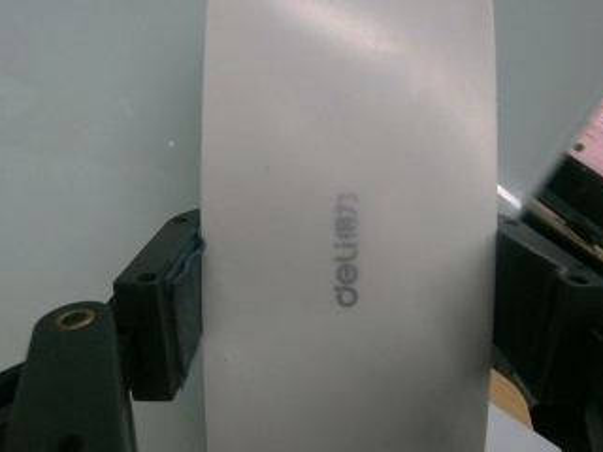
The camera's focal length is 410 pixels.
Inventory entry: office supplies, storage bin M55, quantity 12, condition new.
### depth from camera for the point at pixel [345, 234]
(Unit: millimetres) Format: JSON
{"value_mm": 86}

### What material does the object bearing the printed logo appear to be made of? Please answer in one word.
Plastic

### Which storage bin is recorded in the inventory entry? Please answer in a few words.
Storage bin M55

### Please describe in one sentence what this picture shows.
A pale rectangular object printed with the deli logo is held between two dark gripper fingers above a light grey surface.

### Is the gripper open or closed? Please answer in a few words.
Closed on an object

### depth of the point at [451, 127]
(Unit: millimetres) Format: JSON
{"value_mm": 87}

